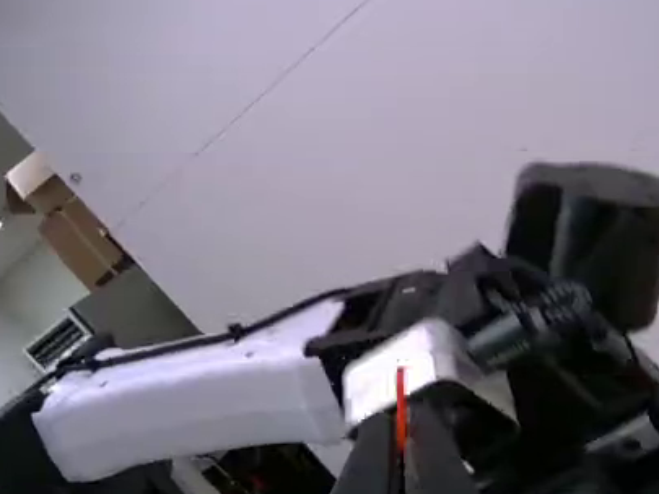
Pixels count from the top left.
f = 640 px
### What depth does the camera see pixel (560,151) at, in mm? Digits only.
798

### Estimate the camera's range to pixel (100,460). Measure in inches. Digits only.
14.4

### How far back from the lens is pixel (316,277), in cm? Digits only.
89.2

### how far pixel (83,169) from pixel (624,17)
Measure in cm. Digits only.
74.1

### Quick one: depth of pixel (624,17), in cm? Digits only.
74.7

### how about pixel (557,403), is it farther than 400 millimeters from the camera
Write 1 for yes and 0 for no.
0

